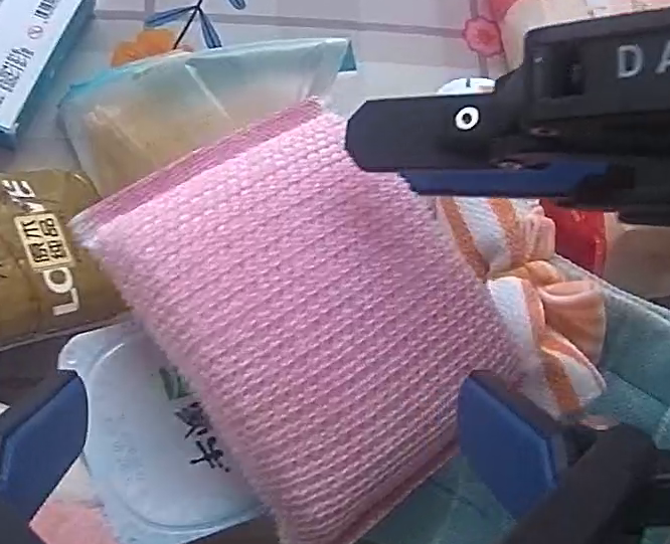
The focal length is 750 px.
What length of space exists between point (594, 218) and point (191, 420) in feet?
0.542

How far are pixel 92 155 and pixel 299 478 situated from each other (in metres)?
0.144

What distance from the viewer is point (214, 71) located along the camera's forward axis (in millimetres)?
231

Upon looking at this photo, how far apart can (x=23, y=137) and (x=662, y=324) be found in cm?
24.8

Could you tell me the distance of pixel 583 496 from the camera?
0.083 m

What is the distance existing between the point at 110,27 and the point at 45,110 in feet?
0.147

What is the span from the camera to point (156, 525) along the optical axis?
0.193 metres

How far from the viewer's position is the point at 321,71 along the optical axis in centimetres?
23.2

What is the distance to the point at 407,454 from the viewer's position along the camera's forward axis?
18.5 cm

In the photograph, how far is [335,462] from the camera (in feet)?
0.578

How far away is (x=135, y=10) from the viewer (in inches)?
11.32

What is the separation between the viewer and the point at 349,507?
178mm

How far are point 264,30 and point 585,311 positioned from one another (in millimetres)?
171

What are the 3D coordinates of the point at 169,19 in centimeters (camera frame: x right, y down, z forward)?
(-6.7, -10.3, 29.0)

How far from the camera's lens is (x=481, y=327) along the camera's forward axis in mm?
196

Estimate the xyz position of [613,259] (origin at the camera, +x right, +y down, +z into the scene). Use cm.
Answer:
(10.6, -0.3, 27.2)

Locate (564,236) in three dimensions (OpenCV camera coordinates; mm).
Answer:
(91, -13, 288)
